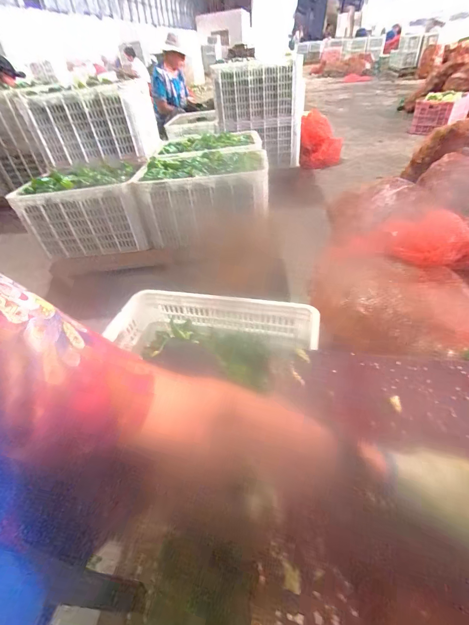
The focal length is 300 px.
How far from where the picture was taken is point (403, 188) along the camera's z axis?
1268mm

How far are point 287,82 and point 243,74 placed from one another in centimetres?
23.3

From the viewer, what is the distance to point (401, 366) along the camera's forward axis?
20.40 inches

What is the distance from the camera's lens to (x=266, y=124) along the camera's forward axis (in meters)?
1.74

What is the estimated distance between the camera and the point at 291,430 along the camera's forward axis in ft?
1.08

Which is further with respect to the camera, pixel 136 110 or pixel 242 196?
pixel 136 110

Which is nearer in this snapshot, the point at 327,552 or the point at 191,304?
the point at 327,552

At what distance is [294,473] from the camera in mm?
332

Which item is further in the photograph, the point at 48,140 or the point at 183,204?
the point at 48,140

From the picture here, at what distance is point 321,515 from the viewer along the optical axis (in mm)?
327

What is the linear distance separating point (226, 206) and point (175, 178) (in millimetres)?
211

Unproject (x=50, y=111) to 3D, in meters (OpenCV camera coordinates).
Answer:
(-0.777, -0.847, 1.282)

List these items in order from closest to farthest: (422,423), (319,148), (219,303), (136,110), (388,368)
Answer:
1. (422,423)
2. (388,368)
3. (219,303)
4. (136,110)
5. (319,148)

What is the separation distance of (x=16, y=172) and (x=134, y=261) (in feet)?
4.03

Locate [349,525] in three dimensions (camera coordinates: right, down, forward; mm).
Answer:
(123, 227, 324)

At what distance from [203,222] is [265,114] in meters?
0.96

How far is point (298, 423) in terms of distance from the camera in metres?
0.33

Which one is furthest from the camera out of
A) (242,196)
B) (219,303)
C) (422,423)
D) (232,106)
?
(232,106)

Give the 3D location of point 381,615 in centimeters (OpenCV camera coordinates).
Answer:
(14.5, 29.7, 29.8)

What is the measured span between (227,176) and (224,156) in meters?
0.17

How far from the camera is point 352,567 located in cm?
31.6

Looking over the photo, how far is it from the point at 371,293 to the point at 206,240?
0.70 metres

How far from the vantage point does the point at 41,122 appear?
1.31m
